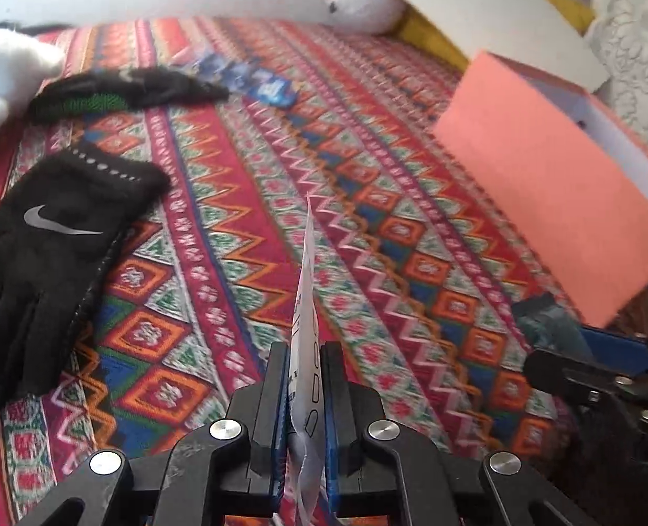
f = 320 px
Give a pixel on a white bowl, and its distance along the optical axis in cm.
I can't see the white bowl here.
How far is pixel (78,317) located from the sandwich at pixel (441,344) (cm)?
I can't spot any sandwich.
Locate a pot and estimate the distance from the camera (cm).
There isn't a pot in this view.
